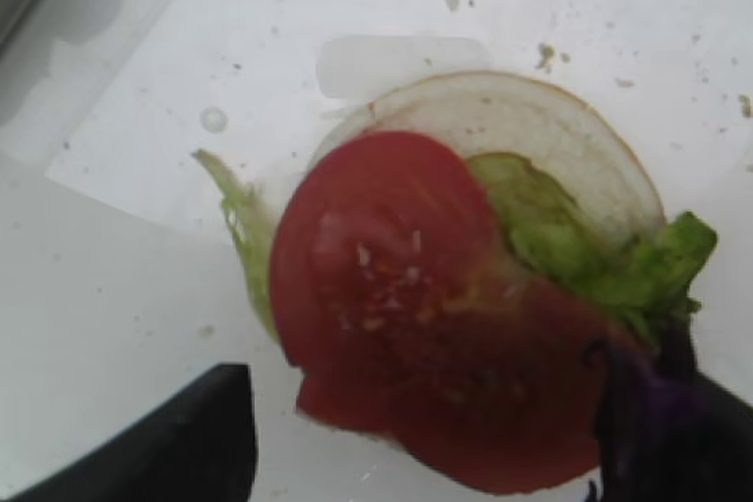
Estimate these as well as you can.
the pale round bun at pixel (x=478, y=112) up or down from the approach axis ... up
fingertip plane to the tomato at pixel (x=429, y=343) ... 0.8 in
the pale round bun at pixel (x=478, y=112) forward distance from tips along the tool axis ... 1.7 in
